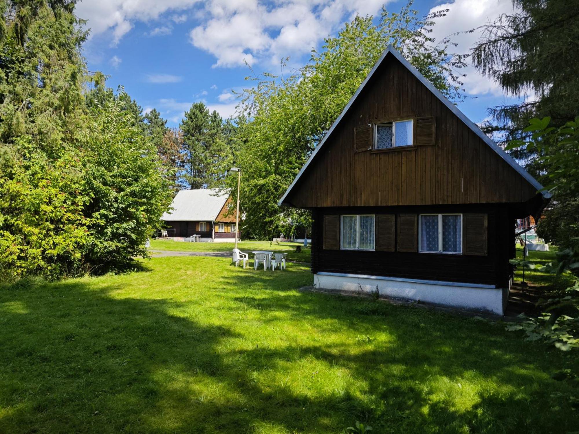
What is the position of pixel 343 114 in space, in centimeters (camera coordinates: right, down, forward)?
(183, -346, 1215)

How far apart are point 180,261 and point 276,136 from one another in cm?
956

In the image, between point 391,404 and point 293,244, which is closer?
point 391,404

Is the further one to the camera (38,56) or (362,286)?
(38,56)

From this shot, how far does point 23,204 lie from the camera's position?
39.4 ft

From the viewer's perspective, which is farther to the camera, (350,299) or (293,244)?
(293,244)

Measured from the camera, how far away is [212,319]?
8602 millimetres

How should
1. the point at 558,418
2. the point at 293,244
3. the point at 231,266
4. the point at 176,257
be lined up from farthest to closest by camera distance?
the point at 293,244 → the point at 176,257 → the point at 231,266 → the point at 558,418

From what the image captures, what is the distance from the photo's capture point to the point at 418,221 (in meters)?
11.3

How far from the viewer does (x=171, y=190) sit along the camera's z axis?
18.3m

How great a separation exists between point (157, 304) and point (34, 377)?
483 cm

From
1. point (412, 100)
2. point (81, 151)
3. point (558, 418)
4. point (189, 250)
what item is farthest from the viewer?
point (189, 250)

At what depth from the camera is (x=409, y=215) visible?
11352 mm

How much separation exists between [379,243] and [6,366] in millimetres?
9800

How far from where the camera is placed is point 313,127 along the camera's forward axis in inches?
841

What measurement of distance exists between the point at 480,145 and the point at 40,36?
19.1m

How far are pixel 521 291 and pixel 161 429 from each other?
1469 cm

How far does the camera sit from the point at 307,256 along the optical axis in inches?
1115

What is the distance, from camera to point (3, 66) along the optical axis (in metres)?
16.6

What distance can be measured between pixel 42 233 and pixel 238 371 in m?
10.8

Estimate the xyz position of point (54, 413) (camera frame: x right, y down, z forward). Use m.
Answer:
(-2.84, 2.37, 4.36)

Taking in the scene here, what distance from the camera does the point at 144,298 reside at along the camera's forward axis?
1102cm

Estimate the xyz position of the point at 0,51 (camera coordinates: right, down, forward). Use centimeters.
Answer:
(-1261, -720, 1572)
